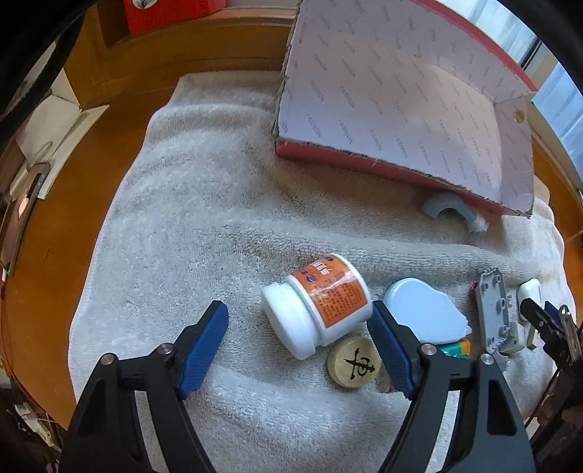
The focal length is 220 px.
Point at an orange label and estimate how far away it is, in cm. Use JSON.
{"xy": [328, 281], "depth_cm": 9.8}
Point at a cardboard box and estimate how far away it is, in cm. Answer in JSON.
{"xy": [397, 89], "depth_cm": 16.3}
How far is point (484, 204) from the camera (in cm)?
14.9
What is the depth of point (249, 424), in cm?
7.9
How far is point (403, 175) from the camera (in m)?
0.136
